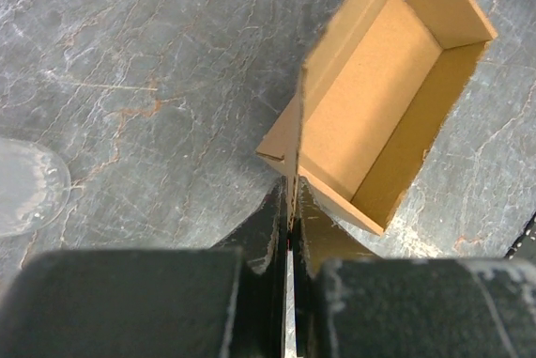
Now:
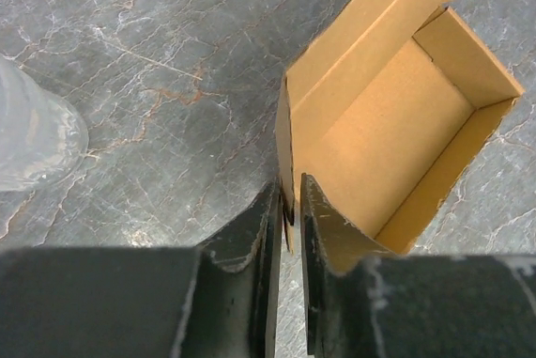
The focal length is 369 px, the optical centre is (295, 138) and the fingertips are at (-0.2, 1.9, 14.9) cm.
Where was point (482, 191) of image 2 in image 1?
[456, 116]
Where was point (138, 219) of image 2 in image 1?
[135, 231]
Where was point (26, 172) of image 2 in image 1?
[18, 215]
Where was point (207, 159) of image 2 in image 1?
[182, 160]
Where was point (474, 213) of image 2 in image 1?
[453, 139]
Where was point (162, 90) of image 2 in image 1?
[124, 110]
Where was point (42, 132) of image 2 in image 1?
[11, 175]
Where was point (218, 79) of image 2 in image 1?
[171, 84]
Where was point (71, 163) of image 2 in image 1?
[58, 198]
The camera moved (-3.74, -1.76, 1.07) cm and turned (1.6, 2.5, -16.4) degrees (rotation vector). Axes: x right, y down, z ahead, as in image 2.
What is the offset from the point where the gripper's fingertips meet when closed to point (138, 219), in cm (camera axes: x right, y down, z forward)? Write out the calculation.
In image 1: (135, 231)
Lens distortion: small
With the camera's turn undone = (135, 231) rotated by (-1.6, -2.5, 16.4) degrees = (93, 191)
Parallax in x = 93 - 138 = -45 px
Pixels from centre = 93 - 295 = -202 px
Depth = (focal length * move right - pixels from centre * move ahead) / parallax = (369 * (-3.74) - (-202) * 1.07) / (-45) = (-1380.06 - (-216.14)) / (-45) = -1163.92 / (-45) = 25.9 cm
Right of the camera = (x - centre x) * depth / focal length = (138 - 295) * 25.9 / 369 = -11.0 cm
Down from the camera = (y - centre y) * depth / focal length = (219 - 138) * 25.9 / 369 = 5.7 cm
From the fingertips = (right, down, depth) - fingertips = (-11.0, 5.7, 25.9) - (-0.2, 1.9, 14.9) = (-10.8, 3.8, 11.0) cm
Is that point where the fingertips would close? no
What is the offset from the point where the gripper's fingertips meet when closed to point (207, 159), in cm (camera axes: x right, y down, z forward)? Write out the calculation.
In image 1: (182, 160)
Lens distortion: small
With the camera's turn undone = (182, 160) rotated by (-1.6, -2.5, 16.4) degrees = (161, 135)
Parallax in x = 161 - 207 = -46 px
Pixels from centre = 161 - 295 = -134 px
Depth = (focal length * move right - pixels from centre * move ahead) / parallax = (369 * (-3.74) - (-134) * 1.07) / (-46) = (-1380.06 - (-143.38)) / (-46) = -1236.68 / (-46) = 26.9 cm
Right of the camera = (x - centre x) * depth / focal length = (207 - 295) * 26.9 / 369 = -6.4 cm
Down from the camera = (y - centre y) * depth / focal length = (159 - 138) * 26.9 / 369 = 1.5 cm
From the fingertips = (right, down, depth) - fingertips = (-6.4, 1.5, 26.9) - (-0.2, 1.9, 14.9) = (-6.2, -0.4, 12.0) cm
Is that point where the fingertips would close? no
